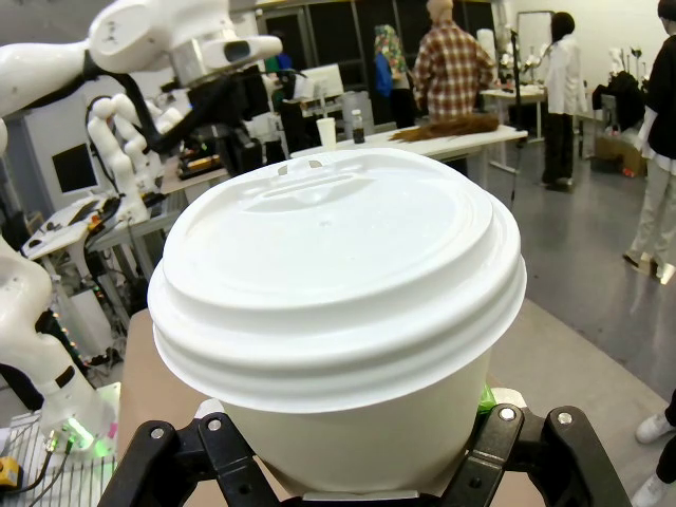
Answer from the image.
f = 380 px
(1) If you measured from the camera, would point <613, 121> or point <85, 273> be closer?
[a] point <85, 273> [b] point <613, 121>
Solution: a
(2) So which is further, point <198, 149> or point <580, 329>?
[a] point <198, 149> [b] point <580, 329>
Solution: a
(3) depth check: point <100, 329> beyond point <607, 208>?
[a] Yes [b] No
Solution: b
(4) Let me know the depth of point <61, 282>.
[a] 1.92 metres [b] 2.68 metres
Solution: a
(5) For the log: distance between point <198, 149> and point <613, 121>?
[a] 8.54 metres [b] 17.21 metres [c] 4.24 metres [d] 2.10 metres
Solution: c
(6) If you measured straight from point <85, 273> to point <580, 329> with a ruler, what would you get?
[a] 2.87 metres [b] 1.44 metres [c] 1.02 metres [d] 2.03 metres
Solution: a
